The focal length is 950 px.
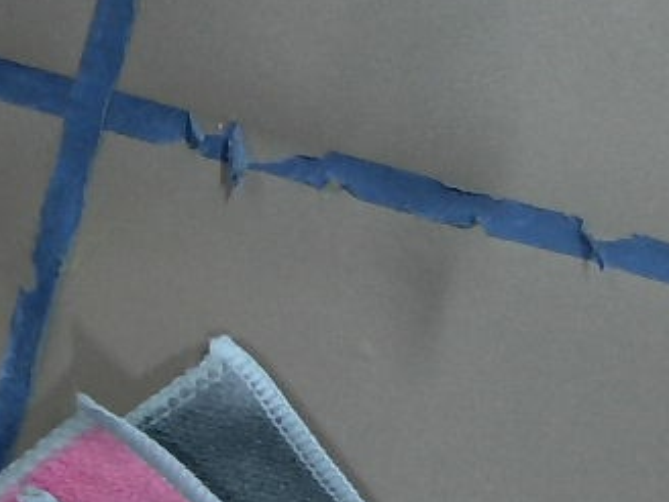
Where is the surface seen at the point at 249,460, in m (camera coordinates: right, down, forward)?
(-0.021, 0.052, 0.238)

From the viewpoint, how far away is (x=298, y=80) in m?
0.235

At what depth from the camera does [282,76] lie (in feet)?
0.769

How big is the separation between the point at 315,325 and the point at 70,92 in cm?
8.3

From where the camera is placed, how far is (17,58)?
0.229m

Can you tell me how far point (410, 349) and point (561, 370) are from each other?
0.128 feet

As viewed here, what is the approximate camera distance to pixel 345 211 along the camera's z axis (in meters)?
0.238

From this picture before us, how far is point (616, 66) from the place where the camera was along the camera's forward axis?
0.241 m

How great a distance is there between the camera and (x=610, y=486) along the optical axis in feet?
0.812

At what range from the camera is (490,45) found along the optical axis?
0.238 meters

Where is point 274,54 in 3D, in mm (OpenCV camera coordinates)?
(-15, -49, 234)

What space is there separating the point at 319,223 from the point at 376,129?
1.08 inches

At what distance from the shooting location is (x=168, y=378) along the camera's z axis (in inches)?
9.31

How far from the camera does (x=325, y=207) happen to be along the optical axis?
23.7cm

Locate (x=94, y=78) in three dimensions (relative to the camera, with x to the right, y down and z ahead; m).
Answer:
(-0.059, -0.042, 0.231)

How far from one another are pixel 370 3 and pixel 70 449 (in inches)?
5.24

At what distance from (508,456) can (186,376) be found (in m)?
0.084

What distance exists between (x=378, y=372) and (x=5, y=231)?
0.325ft
